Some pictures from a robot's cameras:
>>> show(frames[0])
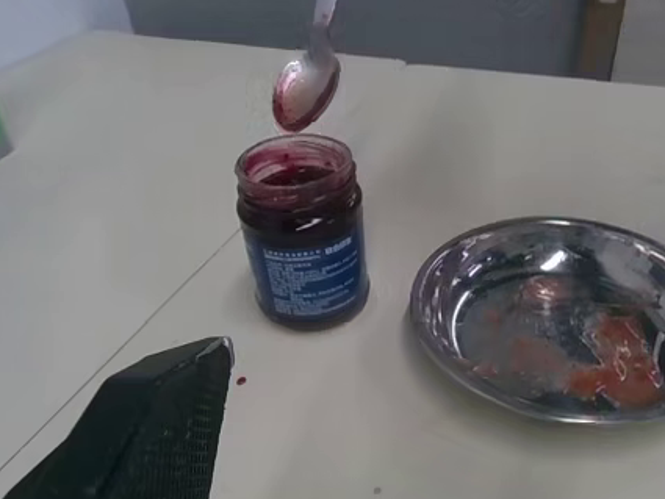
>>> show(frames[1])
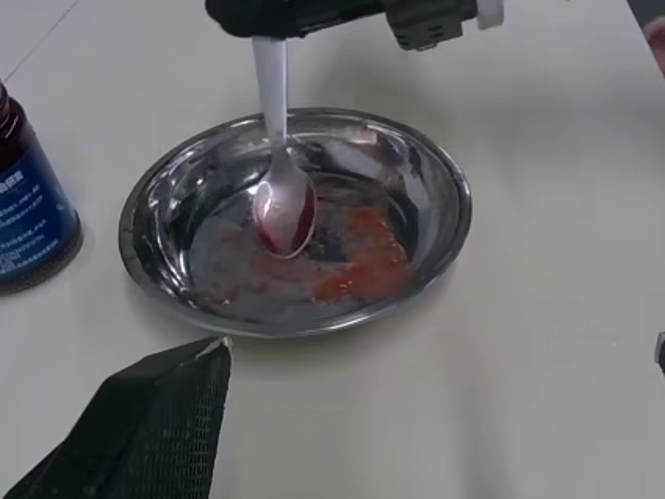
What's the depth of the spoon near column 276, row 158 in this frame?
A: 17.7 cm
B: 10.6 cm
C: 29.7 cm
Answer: C
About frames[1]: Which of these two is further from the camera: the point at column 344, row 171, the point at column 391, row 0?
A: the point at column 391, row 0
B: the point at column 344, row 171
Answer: B
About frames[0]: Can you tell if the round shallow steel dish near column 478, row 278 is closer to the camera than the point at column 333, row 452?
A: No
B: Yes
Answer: A
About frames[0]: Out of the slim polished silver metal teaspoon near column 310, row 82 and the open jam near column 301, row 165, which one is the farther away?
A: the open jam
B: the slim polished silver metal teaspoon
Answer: A
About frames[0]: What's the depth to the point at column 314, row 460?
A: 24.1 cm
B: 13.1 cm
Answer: A
